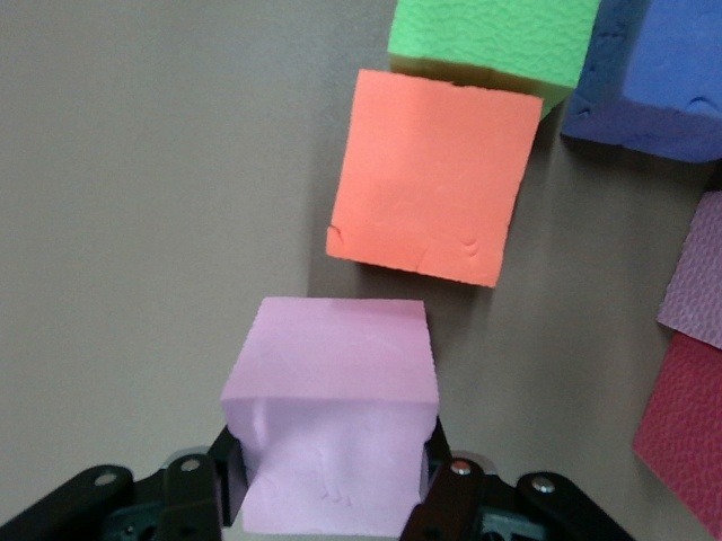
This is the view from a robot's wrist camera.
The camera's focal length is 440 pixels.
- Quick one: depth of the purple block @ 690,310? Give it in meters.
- Somewhere near 0.173 m.
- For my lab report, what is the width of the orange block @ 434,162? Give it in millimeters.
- That'd be about 57 mm.
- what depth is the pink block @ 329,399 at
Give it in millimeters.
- The camera is 126 mm from the pink block @ 329,399.
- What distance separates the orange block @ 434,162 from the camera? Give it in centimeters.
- Depth: 14.1 cm.
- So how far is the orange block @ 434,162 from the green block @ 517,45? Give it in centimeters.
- 4.3 cm or so.
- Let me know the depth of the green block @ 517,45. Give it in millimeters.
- The camera is 134 mm from the green block @ 517,45.
